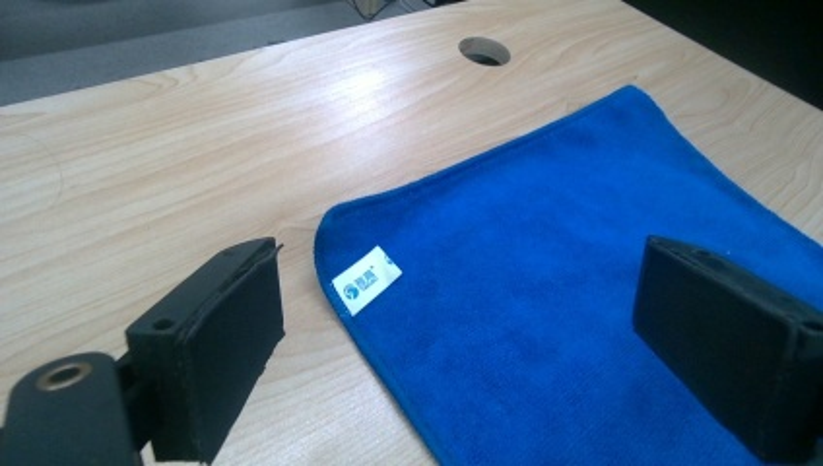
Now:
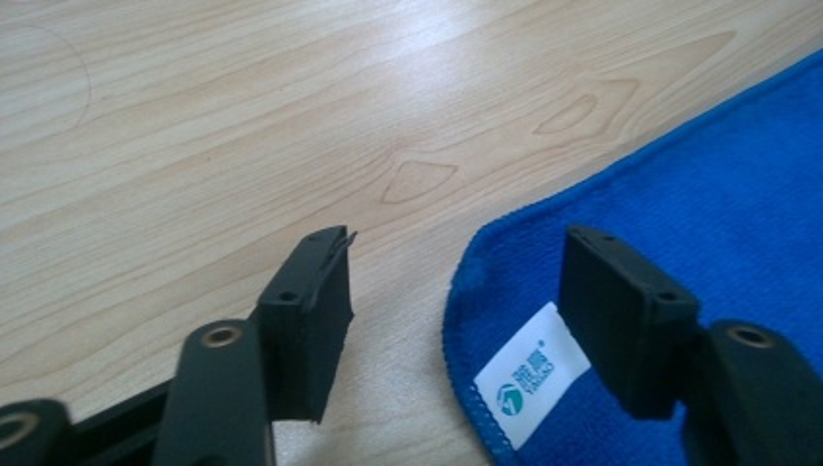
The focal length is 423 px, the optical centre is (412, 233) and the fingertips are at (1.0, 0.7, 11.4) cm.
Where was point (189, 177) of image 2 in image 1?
[134, 241]
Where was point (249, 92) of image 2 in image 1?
[180, 181]
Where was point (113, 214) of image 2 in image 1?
[79, 266]
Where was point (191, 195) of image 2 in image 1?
[135, 252]
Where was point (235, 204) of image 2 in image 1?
[166, 258]
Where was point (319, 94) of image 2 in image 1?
[231, 182]
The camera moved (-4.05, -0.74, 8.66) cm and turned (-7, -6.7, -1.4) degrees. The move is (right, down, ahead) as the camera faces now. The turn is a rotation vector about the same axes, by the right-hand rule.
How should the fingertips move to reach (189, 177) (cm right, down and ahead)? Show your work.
Match in image 1: (134, 241)
Lens distortion: small, but there's too little parallax to triangulate reliably
Depth by eye ≈ 14.7 cm
Right of the camera = (x - centre x) · depth / focal length = (189 - 412) · 14.7 / 423 = -7.7 cm
Down from the camera = (y - centre y) · depth / focal length = (177 - 233) · 14.7 / 423 = -1.9 cm
From the fingertips = (right, down, depth) - fingertips = (-7.7, -1.9, 14.7) - (1.0, 0.7, 11.4) = (-8.7, -2.6, 3.3) cm
Would closing now pinch that exact spot? no
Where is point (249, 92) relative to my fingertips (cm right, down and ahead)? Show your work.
Match in image 1: (180, 181)
Lens distortion: small
With the camera's turn undone = (180, 181) rotated by (7, 6.7, 1.4) degrees = (238, 127)
Parallax in y = 127 - 92 = 35 px
Pixels from centre = 127 - 233 = -106 px
Depth = (focal length · move down - pixels from centre · move ahead) / parallax = (423 · (-0.74) - (-106) · 8.66) / 35 = (-313.02 - (-917.96)) / 35 = 604.94 / 35 = 17.3 cm
Right of the camera = (x - centre x) · depth / focal length = (249 - 412) · 17.3 / 423 = -6.7 cm
Down from the camera = (y - centre y) · depth / focal length = (92 - 233) · 17.3 / 423 = -5.8 cm
From the fingertips = (right, down, depth) - fingertips = (-6.7, -5.8, 17.3) - (1.0, 0.7, 11.4) = (-7.7, -6.5, 5.9) cm
Would closing now pinch that exact spot? no
